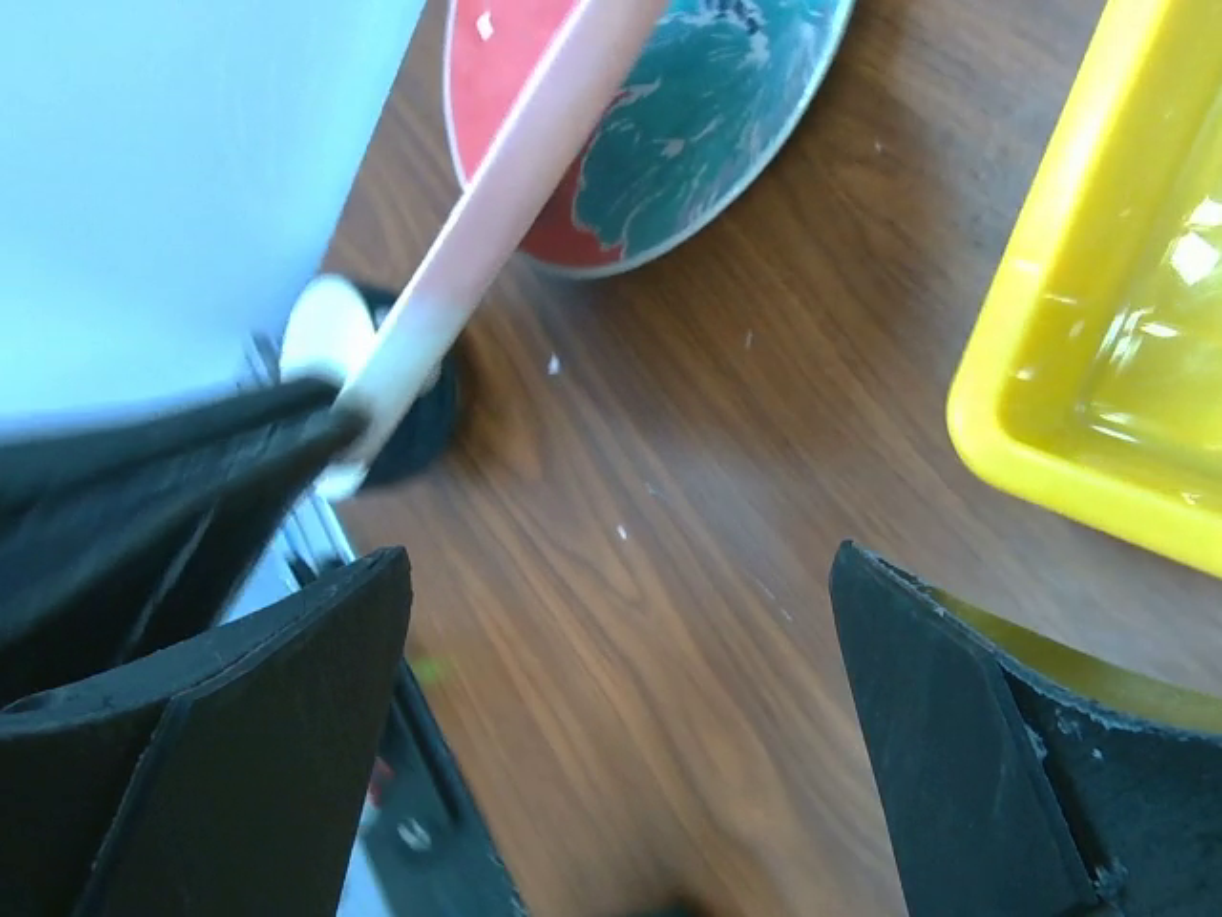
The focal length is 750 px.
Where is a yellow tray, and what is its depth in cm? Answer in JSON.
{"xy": [1083, 409], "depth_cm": 20.5}
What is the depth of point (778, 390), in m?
0.279
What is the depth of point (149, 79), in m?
0.398
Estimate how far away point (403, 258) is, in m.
0.442
